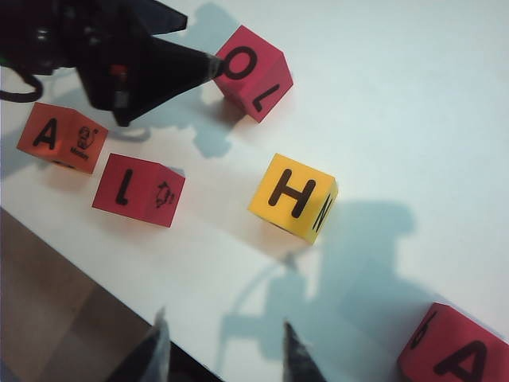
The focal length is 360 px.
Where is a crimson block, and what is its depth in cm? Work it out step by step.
Position in the image: (138, 189)
Edges: (101, 178), (178, 199)
Apparent size = √((178 - 101)² + (199 - 178)²) = 80 px
True size ≈ 6.9 cm
Distance = focal length × true size / apparent size = 360 × 6.9 / 80 = 31.1 cm
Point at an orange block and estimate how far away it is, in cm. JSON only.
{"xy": [59, 134], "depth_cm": 34.0}
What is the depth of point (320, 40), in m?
0.349
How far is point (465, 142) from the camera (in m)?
0.293
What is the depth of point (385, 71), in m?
0.325
